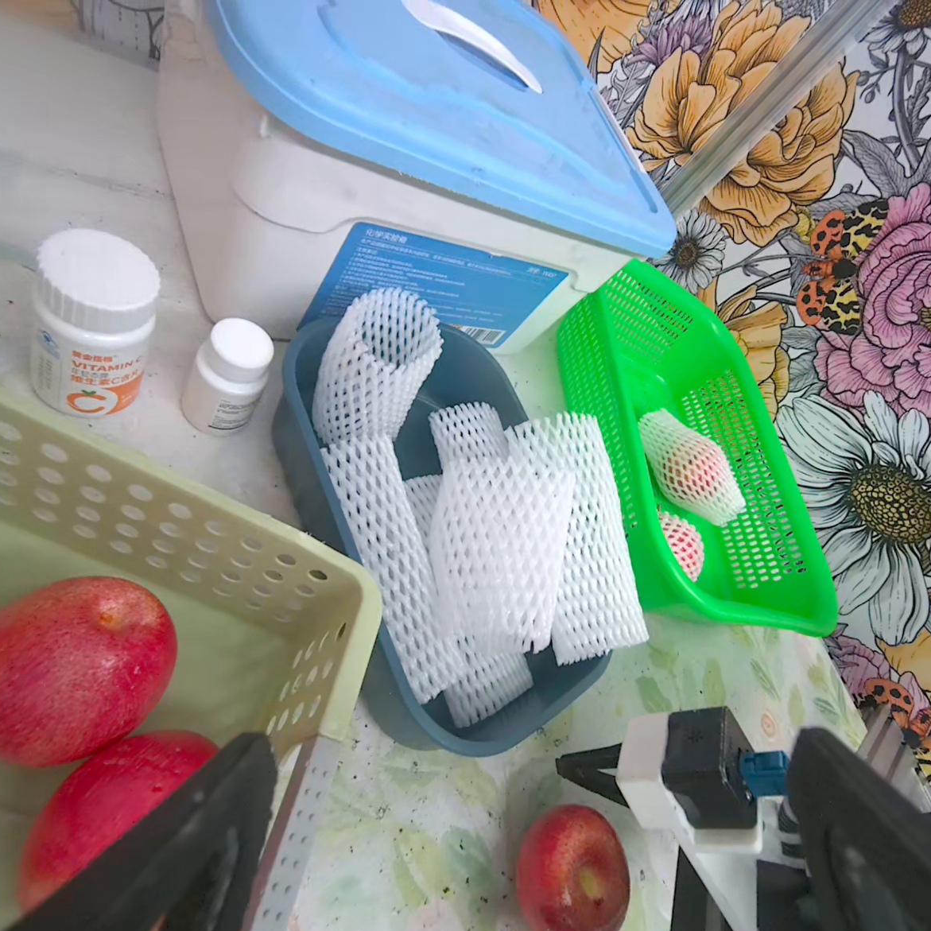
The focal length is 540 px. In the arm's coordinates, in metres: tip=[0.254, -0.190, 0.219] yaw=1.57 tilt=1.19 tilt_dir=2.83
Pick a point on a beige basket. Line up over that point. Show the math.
Beige basket: at (122, 497)
Spot straight below the gripper: (297, 814)
Error right in the picture ≈ -0.086 m
Error up in the picture ≈ 0.097 m
Picture right, in the arm's axes = (cos(yaw), sin(yaw)) = (cos(1.57), sin(1.57)) = (0.001, 1.000)
Picture up, in the arm's axes = (-sin(yaw), cos(yaw)) = (-1.000, 0.001)
Move = error right × picture right + error up × picture up = -0.086 × (0.001, 1.000) + 0.097 × (-1.000, 0.001) = (-0.097, -0.086) m
Goal = tip + move = (0.254, -0.190) + (-0.097, -0.086) = (0.157, -0.276) m
Distance to move = √((-0.097)² + (-0.086)²) = 0.130 m
Lined up before the move (within 0.02 m)? 0.130 ≥ 0.02, so no
